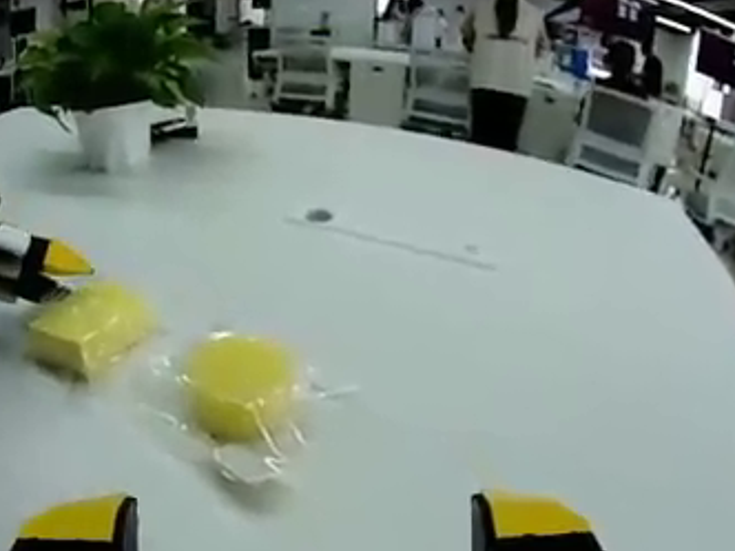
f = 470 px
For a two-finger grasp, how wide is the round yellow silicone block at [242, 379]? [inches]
Around 2.9 in.

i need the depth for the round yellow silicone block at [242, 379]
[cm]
Around 32.2 cm.

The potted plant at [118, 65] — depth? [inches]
Around 26.9 in.

